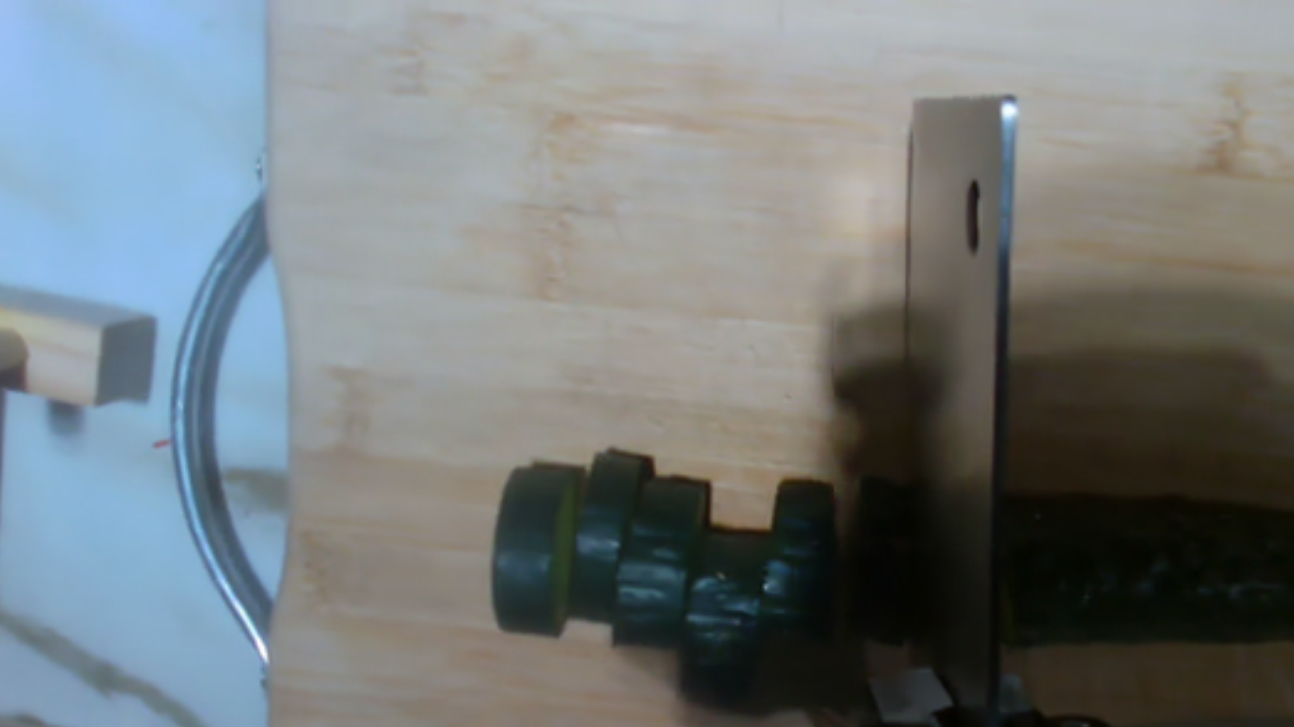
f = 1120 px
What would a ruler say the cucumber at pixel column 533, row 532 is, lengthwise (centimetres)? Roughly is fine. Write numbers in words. Four centimetres.
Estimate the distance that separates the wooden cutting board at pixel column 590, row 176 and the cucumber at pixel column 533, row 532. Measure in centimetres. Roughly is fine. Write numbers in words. Eight centimetres.
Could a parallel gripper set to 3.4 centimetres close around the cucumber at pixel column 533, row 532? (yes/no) Yes.
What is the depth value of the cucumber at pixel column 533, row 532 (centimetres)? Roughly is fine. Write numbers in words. Twenty-three centimetres.
